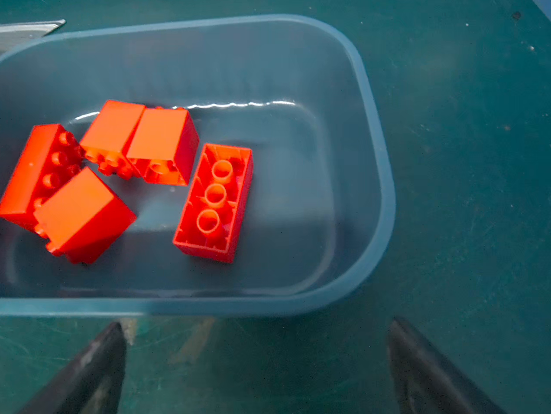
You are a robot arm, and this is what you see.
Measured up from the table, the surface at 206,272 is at 0 millimetres.
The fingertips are 70 millimetres off the table.
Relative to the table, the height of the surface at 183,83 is 25 millimetres.
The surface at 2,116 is 44 millimetres above the table.
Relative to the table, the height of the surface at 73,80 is 37 millimetres.
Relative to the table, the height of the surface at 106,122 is 34 millimetres.
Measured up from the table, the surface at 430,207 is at 0 millimetres.
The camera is 176 millimetres above the table.
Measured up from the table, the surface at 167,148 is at 33 millimetres.
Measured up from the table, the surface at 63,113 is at 17 millimetres.
